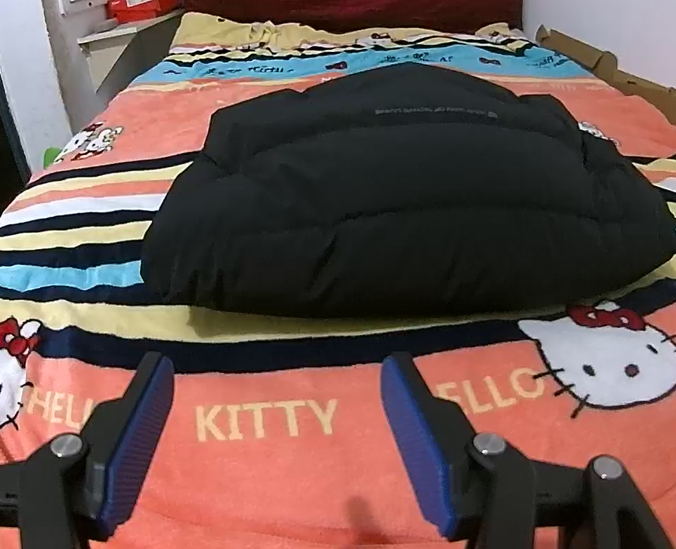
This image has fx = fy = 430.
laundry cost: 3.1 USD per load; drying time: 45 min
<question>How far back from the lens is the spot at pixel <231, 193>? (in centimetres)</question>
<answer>31.2cm</answer>
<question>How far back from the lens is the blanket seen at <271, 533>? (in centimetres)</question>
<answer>21.6cm</answer>
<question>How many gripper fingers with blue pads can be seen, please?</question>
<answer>Two gripper fingers</answer>
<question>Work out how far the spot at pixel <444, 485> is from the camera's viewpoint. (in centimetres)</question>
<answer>7.2cm</answer>
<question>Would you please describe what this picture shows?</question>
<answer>A puffy black padded item, which looks like a folded jacket, lies on a colourful striped Hello Kitty blanket on a bed, with two gripper fingers in the foreground.</answer>
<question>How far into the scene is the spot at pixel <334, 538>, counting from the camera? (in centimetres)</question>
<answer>21.3cm</answer>
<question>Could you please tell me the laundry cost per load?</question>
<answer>3.1 USD per load</answer>
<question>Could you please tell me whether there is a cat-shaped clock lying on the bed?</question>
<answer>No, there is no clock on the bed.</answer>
